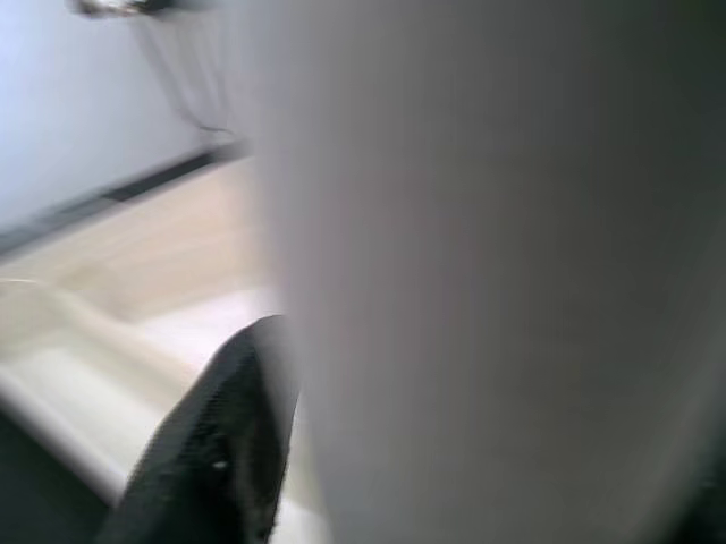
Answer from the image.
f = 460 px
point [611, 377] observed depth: 6.2 cm
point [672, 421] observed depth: 6.1 cm
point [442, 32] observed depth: 6.9 cm
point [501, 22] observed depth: 6.1 cm
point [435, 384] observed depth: 7.5 cm
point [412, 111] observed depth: 7.4 cm
